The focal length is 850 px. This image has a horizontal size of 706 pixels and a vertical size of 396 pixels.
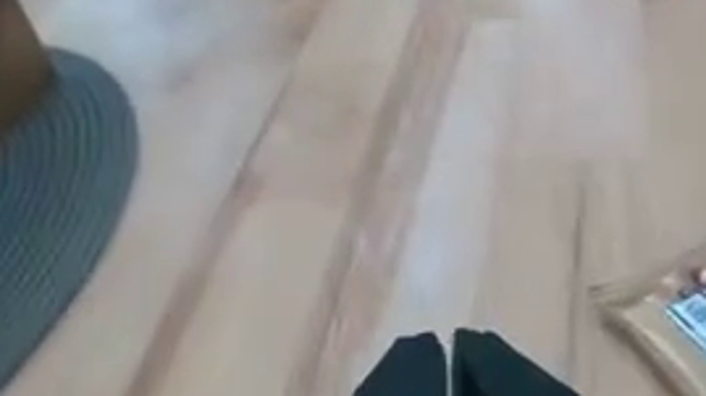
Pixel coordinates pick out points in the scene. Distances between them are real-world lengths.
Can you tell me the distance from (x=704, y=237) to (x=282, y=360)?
0.379 ft

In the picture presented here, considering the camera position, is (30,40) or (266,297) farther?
(30,40)

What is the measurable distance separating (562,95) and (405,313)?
10.5cm

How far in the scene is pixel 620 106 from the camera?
27.5cm

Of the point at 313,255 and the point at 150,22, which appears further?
the point at 150,22

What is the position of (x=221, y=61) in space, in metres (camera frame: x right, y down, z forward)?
(-0.058, -0.060, 0.376)

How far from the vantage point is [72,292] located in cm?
27.2

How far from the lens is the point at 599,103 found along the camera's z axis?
0.28 m

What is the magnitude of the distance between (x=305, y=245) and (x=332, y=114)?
0.238ft

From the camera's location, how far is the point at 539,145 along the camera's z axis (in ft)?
0.89

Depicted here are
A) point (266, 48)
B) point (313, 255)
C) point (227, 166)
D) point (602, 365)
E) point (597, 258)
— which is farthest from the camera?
point (266, 48)

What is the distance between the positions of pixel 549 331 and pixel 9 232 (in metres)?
0.20

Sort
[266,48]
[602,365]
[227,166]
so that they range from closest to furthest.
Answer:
[602,365]
[227,166]
[266,48]

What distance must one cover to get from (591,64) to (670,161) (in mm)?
64

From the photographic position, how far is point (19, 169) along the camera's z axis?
1.137ft

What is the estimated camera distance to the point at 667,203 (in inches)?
9.20

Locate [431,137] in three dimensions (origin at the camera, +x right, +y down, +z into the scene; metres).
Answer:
(0.027, -0.020, 0.288)

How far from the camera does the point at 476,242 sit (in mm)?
242

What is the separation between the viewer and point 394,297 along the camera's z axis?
234 mm

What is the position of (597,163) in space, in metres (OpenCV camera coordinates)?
(0.073, -0.010, 0.255)

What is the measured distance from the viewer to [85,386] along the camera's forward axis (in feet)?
0.78

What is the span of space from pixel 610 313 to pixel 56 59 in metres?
0.32

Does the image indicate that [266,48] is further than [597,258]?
Yes
